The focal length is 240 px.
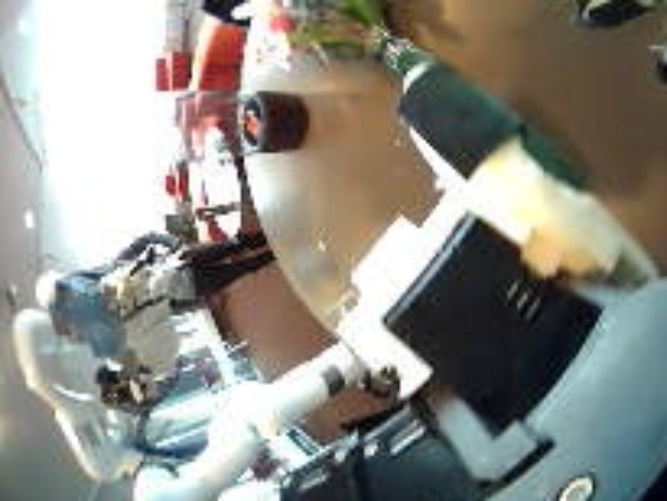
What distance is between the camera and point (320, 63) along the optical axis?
342 millimetres

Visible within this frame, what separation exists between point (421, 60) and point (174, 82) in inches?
210.57

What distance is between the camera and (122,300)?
24.1 centimetres

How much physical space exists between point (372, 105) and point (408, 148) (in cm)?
8.4

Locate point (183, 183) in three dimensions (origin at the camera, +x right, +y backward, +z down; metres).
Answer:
(-2.985, -4.209, -1.237)

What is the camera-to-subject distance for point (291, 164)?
49.9cm

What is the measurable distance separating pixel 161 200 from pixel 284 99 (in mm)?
5381

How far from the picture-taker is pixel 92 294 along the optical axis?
0.755 ft

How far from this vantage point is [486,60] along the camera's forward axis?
182 mm

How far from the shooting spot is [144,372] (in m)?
0.27

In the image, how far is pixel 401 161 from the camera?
1.013 feet

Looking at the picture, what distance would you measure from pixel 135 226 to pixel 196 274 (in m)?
3.96

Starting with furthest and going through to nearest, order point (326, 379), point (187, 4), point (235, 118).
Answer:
1. point (187, 4)
2. point (326, 379)
3. point (235, 118)

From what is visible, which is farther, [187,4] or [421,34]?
[187,4]

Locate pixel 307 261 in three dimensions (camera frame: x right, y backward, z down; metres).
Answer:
(-0.059, -0.567, 0.027)

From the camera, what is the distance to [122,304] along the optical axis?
242mm

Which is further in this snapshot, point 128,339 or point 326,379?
point 326,379

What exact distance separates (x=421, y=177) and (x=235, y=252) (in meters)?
1.88

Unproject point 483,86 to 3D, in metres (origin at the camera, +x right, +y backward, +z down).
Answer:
(0.164, -0.198, -0.159)

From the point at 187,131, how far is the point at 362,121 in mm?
284

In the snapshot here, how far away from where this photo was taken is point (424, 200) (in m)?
0.30

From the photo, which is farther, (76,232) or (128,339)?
(76,232)

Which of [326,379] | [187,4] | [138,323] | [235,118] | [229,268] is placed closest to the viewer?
[138,323]
